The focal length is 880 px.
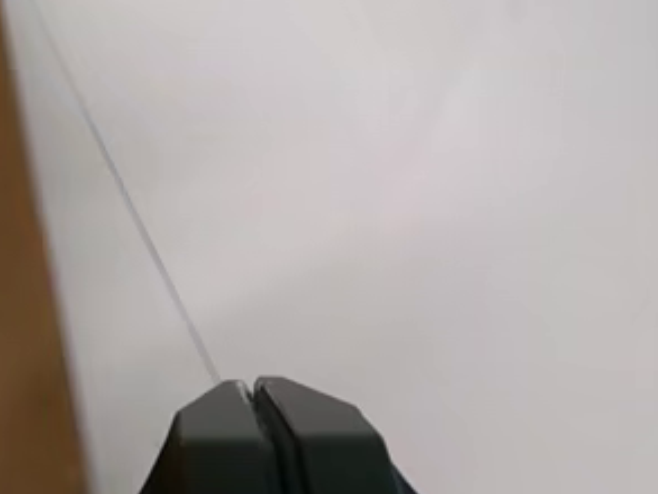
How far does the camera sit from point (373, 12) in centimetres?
32.7

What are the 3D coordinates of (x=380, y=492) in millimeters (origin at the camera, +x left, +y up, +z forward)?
(-4, -20, 70)

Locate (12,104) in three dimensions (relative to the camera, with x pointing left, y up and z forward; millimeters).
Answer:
(65, 29, 175)

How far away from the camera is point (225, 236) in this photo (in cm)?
24.8

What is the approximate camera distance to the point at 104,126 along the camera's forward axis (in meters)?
0.235

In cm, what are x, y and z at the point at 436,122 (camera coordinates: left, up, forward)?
(-3.7, 4.3, 32.6)

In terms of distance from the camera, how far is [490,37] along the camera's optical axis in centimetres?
36.8

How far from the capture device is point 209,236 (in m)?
0.245

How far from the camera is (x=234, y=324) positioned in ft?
0.784

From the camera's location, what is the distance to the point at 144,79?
25.0 cm

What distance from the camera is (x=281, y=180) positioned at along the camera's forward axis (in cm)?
26.9

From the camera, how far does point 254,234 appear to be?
255mm
